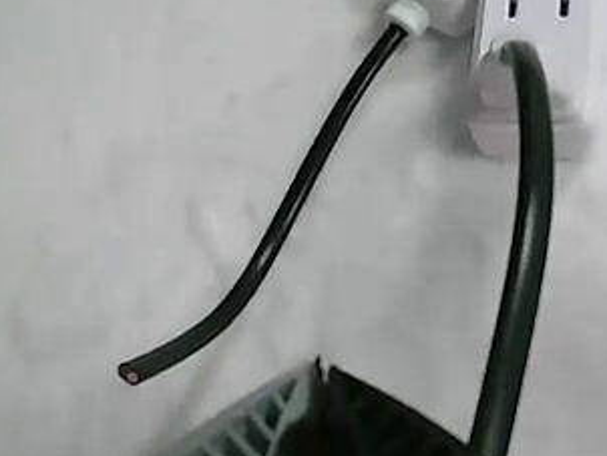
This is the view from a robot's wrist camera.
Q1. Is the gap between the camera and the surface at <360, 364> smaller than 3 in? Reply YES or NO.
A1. NO

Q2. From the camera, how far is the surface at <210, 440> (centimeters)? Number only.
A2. 10.9

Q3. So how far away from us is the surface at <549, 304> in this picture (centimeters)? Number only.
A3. 18.5

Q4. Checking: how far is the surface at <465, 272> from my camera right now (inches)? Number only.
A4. 7.6

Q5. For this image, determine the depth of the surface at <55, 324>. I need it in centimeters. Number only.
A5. 21.9

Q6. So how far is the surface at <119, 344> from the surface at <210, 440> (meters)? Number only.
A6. 0.107

